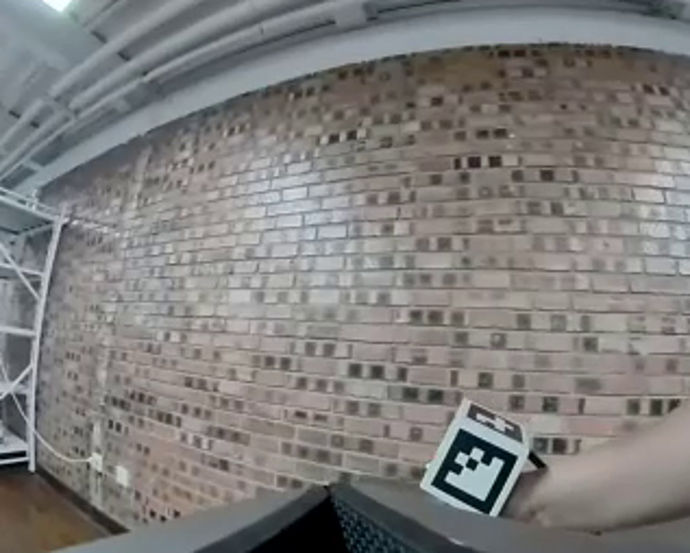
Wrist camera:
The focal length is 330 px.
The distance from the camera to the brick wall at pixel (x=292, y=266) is 1.24 m.
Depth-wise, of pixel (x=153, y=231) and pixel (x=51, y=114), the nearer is pixel (x=153, y=231).
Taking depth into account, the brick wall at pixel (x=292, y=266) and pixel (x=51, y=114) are 2.49 m apart.
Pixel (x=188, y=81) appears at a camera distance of 1.87 m.
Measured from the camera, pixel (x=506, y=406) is 0.87 m away.
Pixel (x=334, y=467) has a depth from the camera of 0.98 m.
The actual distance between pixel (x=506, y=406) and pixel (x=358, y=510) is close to 0.97 m.
